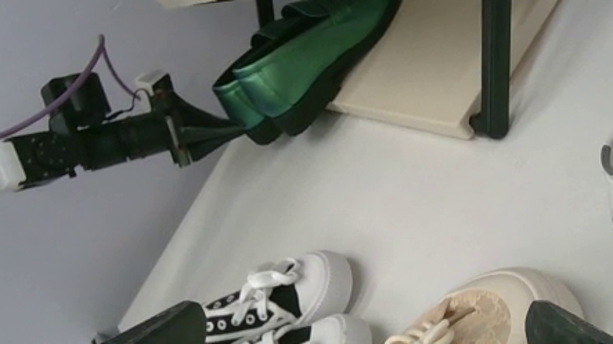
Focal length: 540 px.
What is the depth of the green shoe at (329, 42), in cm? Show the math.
Real size ≈ 11.8 cm
Endpoints: (288, 6), (355, 65)
Size in pixels = √((355 − 288)² + (65 − 6)²) = 89 px
Depth = focal length × real size / size in pixels = 540 × 11.8 / 89 = 71.6 cm
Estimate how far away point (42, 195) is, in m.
0.84
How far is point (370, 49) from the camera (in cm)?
70.0
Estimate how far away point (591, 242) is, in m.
0.39
